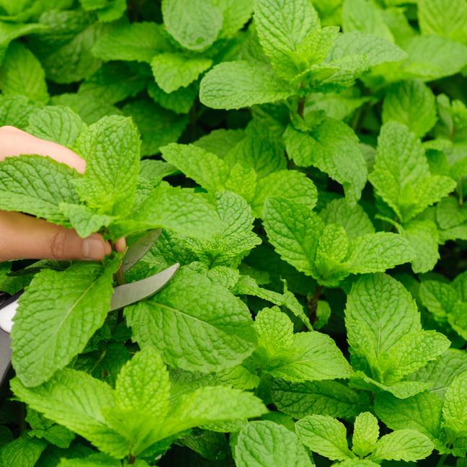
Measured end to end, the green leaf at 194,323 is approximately 7.0 centimetres.
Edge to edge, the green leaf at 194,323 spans 5.0 centimetres.
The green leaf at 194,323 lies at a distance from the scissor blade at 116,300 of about 4.5 centimetres.
